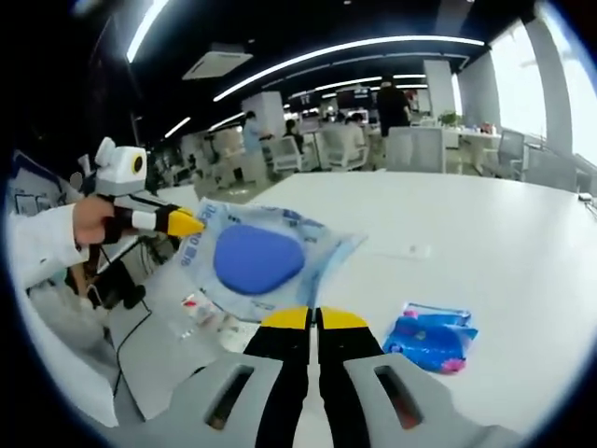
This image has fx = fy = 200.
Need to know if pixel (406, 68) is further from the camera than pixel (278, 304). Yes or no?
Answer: Yes
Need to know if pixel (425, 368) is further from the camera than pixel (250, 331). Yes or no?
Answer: No
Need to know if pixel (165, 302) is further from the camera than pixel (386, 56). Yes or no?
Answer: No
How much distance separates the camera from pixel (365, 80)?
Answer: Around 160.1 inches
